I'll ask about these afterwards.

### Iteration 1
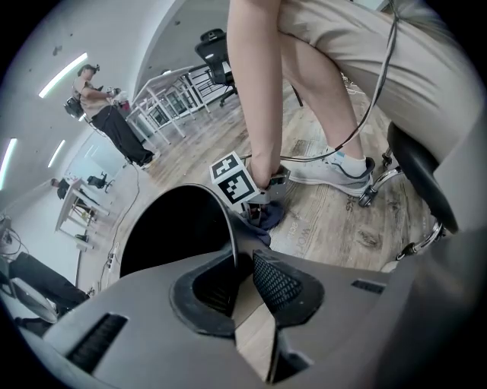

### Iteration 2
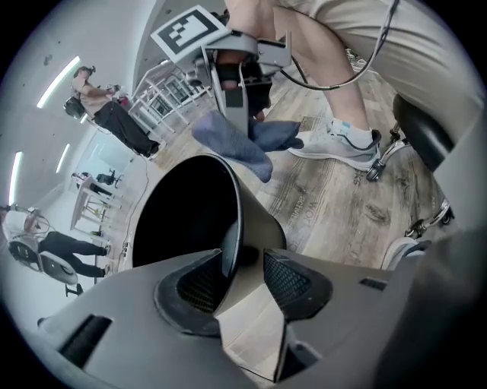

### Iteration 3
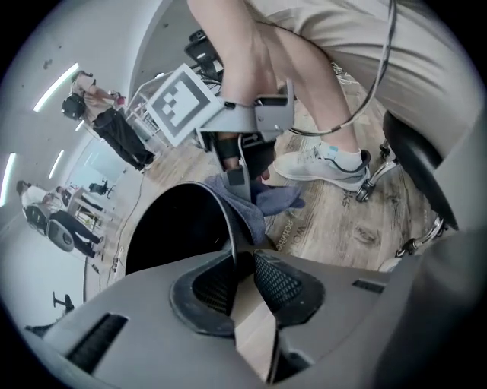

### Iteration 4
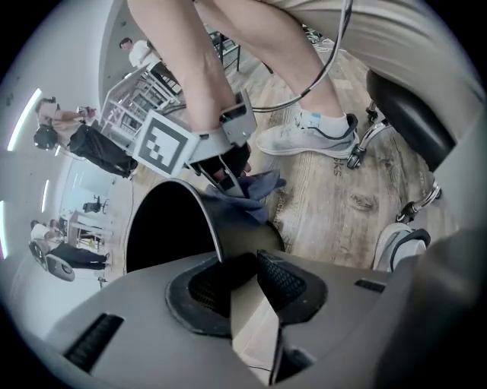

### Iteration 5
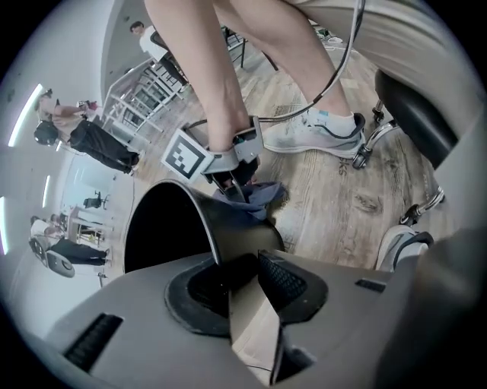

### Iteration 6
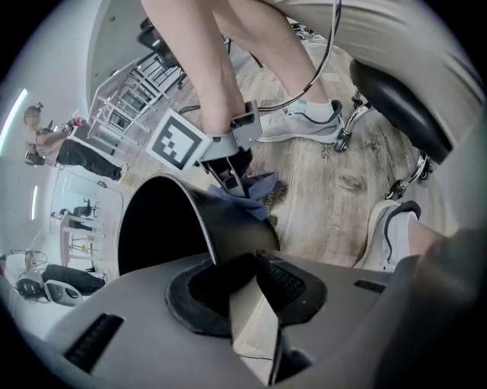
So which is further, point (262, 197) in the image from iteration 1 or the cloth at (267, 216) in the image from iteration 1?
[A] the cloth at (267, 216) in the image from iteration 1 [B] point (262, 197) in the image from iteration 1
[A]

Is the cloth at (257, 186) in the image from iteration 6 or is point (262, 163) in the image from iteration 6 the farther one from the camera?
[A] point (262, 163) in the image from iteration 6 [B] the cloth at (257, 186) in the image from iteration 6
[A]

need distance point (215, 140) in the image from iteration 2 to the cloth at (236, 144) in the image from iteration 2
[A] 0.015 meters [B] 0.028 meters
[B]

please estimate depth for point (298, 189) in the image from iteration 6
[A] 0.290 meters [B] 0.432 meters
[A]

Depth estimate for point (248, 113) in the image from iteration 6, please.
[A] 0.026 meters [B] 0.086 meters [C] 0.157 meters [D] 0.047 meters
[C]

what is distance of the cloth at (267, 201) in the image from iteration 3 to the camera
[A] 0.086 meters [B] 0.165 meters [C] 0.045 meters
[B]

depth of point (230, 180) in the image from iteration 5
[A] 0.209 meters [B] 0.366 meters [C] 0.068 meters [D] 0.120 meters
[A]

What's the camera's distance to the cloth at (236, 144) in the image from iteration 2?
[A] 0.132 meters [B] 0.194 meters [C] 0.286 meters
[A]

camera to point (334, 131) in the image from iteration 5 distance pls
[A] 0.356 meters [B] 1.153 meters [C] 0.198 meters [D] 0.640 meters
[C]

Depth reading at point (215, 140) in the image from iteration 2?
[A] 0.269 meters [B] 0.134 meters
[B]

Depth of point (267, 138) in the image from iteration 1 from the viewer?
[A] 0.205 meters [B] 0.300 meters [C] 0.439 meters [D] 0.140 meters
[A]

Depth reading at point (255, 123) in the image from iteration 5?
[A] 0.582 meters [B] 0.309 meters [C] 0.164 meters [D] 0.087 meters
[C]

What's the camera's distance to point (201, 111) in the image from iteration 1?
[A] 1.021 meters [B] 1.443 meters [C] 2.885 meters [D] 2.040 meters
[D]

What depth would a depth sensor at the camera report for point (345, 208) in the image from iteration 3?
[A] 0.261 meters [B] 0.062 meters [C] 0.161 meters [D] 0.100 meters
[A]

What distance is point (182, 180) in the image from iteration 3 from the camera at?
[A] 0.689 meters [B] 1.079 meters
[A]

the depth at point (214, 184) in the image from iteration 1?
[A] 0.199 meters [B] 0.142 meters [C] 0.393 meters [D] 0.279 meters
[A]

